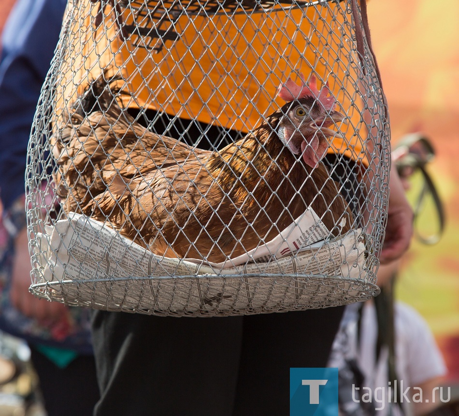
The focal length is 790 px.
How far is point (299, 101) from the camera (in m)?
0.870
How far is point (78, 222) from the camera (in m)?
0.837
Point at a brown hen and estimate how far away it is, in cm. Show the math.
Position in the image: (204, 181)
Edge pixels: (59, 188), (327, 174)
Size in the image = √((327 − 59)² + (188 − 174)²) = 268 px
True size ≈ 29.3 cm
Depth = focal length × true size / size in the image = 790 × 29.3 / 268 = 86.4 cm
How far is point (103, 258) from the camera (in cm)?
82.7
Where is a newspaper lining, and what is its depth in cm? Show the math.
Position in the image: (201, 277)
Edge pixels: (37, 267), (361, 270)
Size in the image = √((361 − 37)² + (270 − 267)²) = 324 px
True size ≈ 33.4 cm
Depth = focal length × true size / size in the image = 790 × 33.4 / 324 = 81.4 cm
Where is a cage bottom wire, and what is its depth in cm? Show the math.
Position in the image: (208, 294)
Edge pixels: (35, 294), (378, 291)
Size in the image = √((378 − 35)² + (294 − 291)²) = 343 px
True size ≈ 36.0 cm
Depth = focal length × true size / size in the image = 790 × 36.0 / 343 = 82.9 cm
